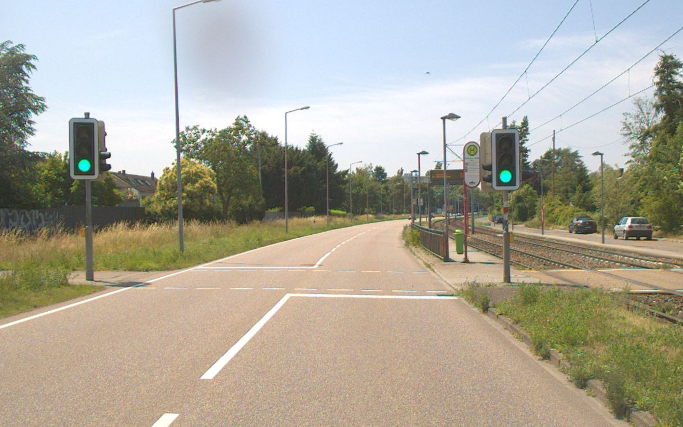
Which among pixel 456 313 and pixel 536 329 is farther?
pixel 456 313

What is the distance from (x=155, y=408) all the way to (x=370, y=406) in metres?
1.72

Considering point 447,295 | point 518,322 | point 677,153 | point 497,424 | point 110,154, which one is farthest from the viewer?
point 677,153

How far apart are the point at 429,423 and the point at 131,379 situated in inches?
125

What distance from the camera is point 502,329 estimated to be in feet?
37.6

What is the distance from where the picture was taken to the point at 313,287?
18.2 meters

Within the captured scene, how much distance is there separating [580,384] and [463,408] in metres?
1.48

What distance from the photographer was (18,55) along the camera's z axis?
142ft

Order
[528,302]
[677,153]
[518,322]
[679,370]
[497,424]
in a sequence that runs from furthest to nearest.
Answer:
[677,153] → [528,302] → [518,322] → [679,370] → [497,424]

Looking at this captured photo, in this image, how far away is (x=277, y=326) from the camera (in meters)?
11.7

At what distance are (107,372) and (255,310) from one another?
514 cm

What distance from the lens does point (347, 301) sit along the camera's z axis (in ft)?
49.8

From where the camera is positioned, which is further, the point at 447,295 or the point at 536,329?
the point at 447,295

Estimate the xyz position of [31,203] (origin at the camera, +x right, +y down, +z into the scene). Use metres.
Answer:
(-16.23, -0.52, 44.55)

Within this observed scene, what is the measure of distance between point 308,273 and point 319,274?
312mm

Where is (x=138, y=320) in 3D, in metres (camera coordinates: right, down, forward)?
(-2.95, 1.49, 12.34)

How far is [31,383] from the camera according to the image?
7.67 metres

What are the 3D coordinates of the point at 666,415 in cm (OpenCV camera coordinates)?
(230, 136, 586)

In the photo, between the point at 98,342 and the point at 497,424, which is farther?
the point at 98,342

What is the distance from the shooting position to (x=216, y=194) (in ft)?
258

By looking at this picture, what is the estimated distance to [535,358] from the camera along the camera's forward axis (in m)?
9.02

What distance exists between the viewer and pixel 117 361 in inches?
347

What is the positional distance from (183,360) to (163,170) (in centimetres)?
5938
